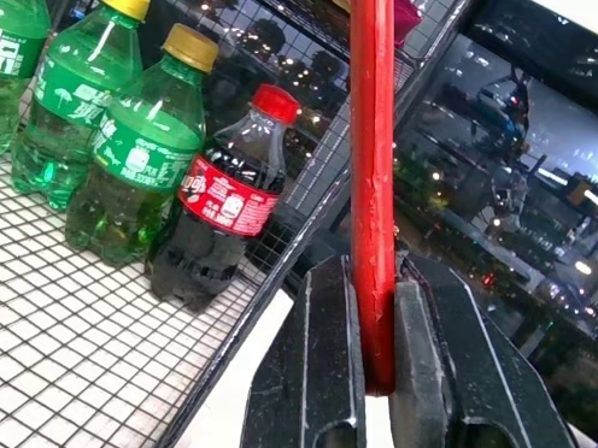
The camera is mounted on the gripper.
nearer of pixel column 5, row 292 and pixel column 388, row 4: Pixel column 388, row 4
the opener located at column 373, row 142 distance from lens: 3 inches
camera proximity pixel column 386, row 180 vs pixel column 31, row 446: Pixel column 386, row 180
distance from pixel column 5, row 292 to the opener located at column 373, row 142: 9 inches
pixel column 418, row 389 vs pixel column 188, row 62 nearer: Pixel column 418, row 389
